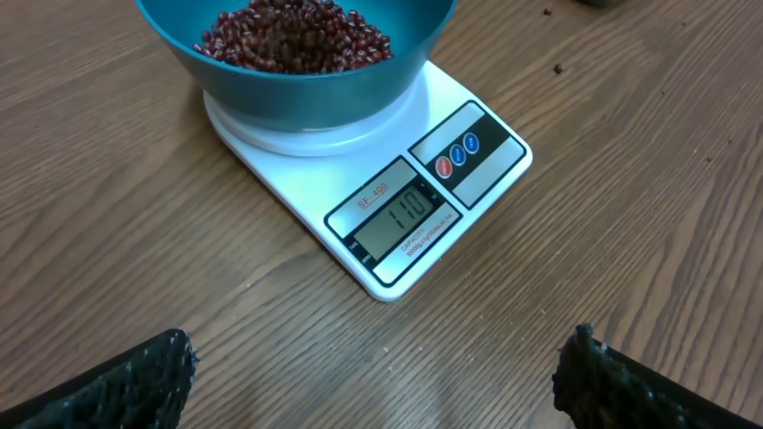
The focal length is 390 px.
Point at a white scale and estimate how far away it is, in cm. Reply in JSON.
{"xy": [394, 190], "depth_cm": 23.8}
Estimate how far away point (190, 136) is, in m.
0.268
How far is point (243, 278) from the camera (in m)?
0.227
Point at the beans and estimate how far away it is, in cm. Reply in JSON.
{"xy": [292, 33], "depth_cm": 24.3}
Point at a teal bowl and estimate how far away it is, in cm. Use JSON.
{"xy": [309, 88], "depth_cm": 17.1}
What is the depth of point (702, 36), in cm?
36.6
